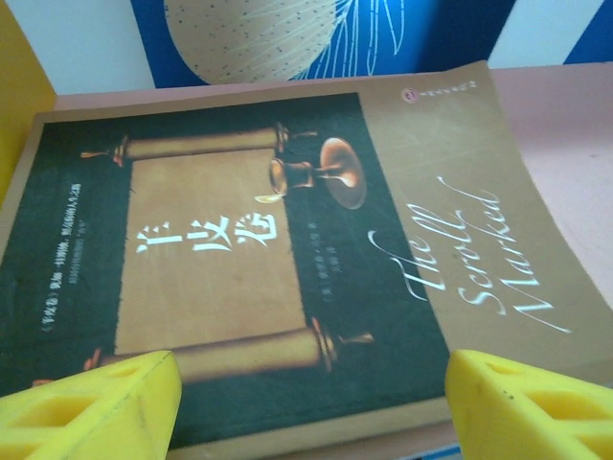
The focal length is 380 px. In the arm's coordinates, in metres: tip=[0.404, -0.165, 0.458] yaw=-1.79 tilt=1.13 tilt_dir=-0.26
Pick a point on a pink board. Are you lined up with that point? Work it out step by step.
Pink board: at (565, 115)
Where the gripper would land if lowered straight down: (307, 392)
Error right in the picture ≈ 0.154 m
Error up in the picture ≈ 0.158 m
Picture right, in the arm's axes = (cos(yaw), sin(yaw)) = (cos(-1.79), sin(-1.79)) = (-0.217, -0.976)
Picture up, in the arm's axes = (-sin(yaw), cos(yaw)) = (0.976, -0.217)
Move = error right * picture right + error up * picture up = 0.154 * (-0.217, -0.976) + 0.158 * (0.976, -0.217) = (0.121, -0.185) m
New position = tip + move = (0.404, -0.165) + (0.121, -0.185) = (0.525, -0.350) m
Distance to move = sqrt(0.121^2 + (-0.185)^2) = 0.221 m
Lined up (within 0.02 m)? 0.221 >= 0.02, so no
